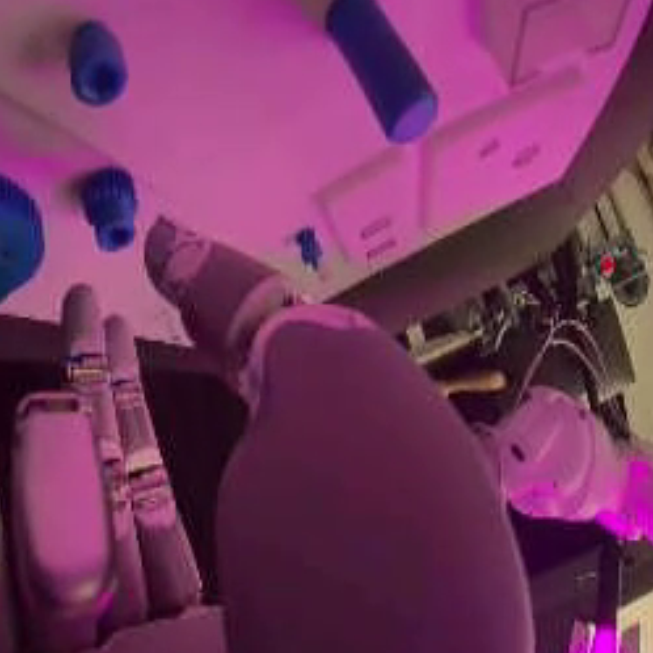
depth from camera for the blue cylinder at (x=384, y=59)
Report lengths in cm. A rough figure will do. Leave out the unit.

9

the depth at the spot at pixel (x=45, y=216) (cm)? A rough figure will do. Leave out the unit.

11

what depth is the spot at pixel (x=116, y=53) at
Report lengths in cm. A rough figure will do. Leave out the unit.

6

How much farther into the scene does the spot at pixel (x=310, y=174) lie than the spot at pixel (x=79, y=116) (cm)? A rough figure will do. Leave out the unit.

9

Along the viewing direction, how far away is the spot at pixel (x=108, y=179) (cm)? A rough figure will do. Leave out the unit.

11

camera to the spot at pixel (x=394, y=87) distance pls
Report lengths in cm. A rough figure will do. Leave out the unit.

9

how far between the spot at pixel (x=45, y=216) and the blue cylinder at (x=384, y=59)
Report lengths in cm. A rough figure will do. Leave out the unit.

13

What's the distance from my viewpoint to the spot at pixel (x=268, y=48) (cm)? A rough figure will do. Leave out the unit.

10

